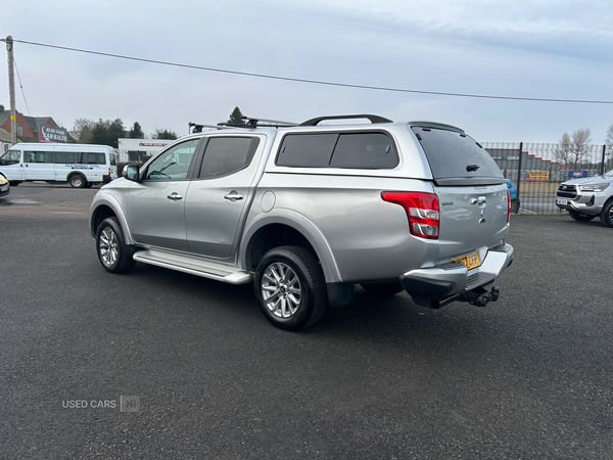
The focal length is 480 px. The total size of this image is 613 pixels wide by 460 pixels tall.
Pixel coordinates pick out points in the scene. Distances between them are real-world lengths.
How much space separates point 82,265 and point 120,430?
467 centimetres

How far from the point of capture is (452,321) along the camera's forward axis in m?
4.70

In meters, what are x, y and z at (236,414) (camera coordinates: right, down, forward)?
(-0.43, 1.13, 2.93)

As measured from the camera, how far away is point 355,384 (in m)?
3.34

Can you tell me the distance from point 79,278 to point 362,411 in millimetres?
4482

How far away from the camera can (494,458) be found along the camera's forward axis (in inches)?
99.3

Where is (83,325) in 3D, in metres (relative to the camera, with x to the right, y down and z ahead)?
(-2.04, 0.87, 4.35)

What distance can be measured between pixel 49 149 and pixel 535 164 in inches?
904

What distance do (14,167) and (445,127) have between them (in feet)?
84.3

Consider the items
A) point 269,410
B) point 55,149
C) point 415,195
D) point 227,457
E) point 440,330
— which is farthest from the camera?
point 55,149

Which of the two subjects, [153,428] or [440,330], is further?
[440,330]

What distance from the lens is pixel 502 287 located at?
5.95 meters

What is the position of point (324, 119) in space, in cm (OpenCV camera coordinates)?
(18, -111, 476)

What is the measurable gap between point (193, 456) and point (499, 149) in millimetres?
15353

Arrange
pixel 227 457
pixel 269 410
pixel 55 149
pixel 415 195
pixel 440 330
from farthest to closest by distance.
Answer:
pixel 55 149 > pixel 440 330 > pixel 415 195 > pixel 269 410 > pixel 227 457

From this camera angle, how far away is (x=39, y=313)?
466cm

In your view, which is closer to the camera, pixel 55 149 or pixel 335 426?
pixel 335 426

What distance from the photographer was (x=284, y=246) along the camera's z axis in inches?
169

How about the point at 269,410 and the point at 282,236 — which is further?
the point at 282,236

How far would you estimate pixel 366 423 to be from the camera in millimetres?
2850

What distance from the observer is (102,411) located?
115 inches

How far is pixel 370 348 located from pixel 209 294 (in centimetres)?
222

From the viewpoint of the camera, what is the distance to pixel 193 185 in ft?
16.8
